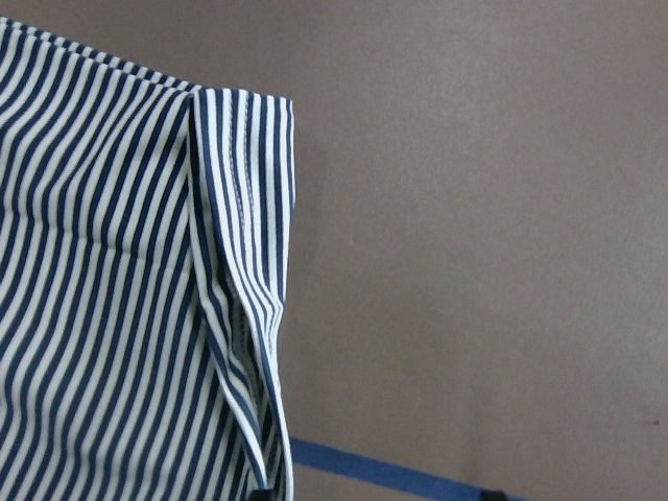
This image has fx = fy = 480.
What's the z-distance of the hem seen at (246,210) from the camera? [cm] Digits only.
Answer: 19.5
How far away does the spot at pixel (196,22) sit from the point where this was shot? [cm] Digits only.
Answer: 21.5
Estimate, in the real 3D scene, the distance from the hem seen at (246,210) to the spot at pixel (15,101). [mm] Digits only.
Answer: 104
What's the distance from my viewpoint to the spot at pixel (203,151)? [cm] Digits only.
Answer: 19.1
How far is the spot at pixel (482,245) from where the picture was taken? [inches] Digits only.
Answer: 8.7
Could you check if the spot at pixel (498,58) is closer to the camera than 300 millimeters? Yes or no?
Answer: yes
